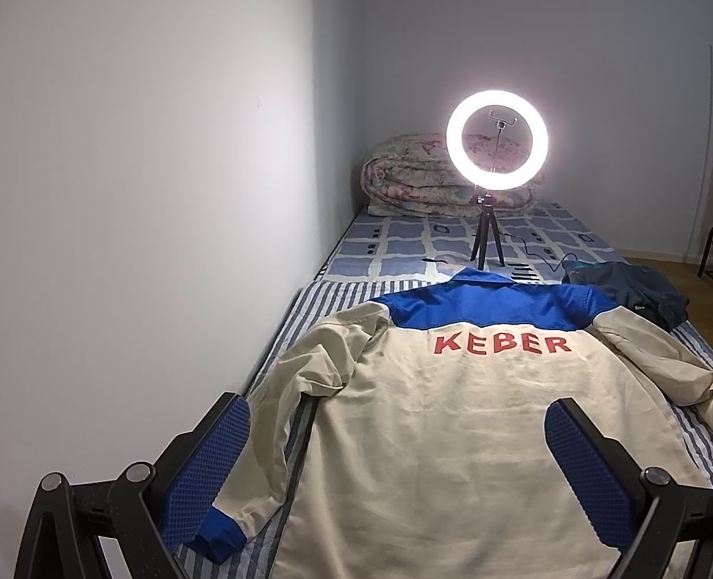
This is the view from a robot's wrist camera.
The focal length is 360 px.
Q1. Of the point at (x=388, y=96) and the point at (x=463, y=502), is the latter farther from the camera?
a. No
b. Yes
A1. a.

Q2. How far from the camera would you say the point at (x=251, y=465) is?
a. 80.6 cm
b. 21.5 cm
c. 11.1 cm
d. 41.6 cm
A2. d.

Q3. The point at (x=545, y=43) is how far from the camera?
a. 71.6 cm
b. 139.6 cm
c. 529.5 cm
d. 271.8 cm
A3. b.

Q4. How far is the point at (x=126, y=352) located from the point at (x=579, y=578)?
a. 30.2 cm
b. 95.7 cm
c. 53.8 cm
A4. c.

